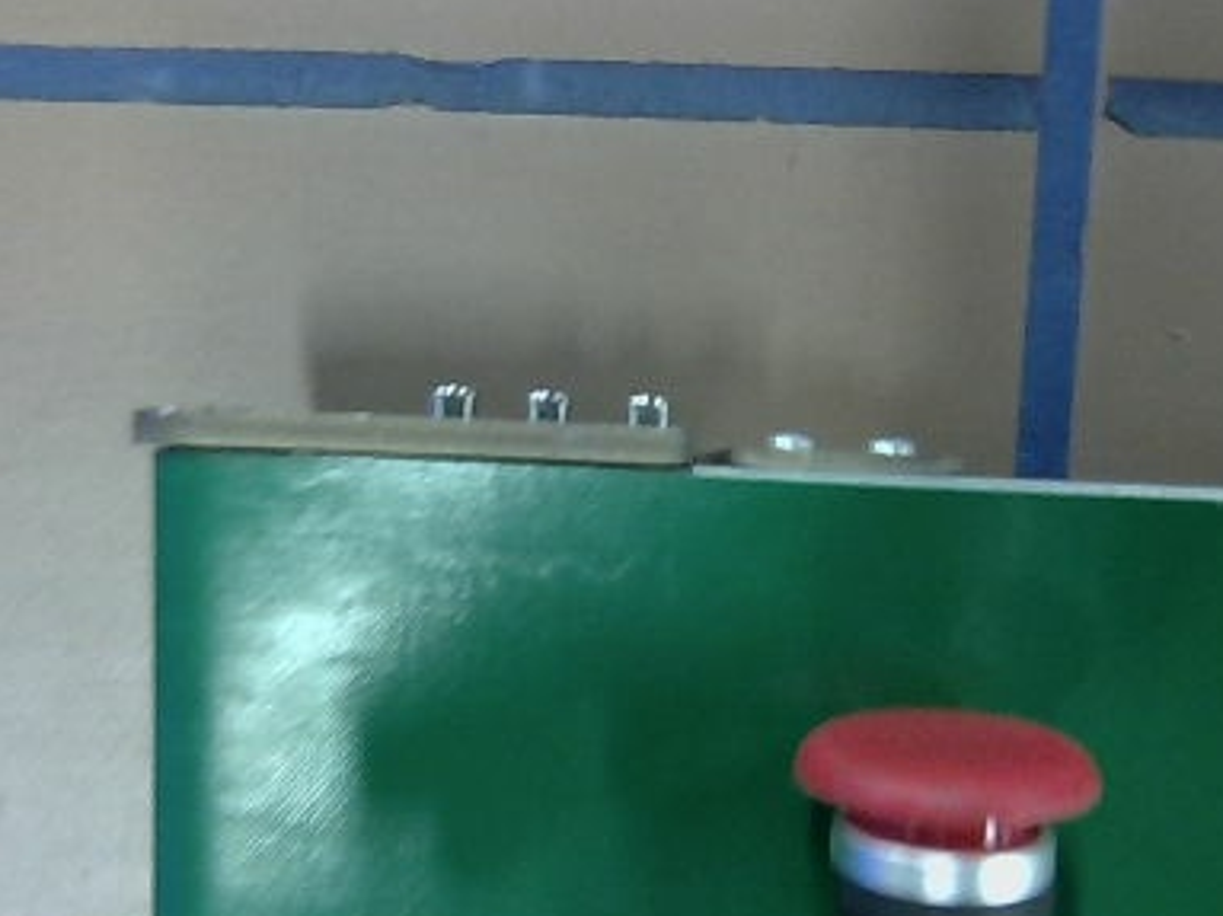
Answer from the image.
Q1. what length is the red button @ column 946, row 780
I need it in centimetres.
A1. around 4.2 centimetres

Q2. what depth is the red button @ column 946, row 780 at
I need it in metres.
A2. around 0.204 metres

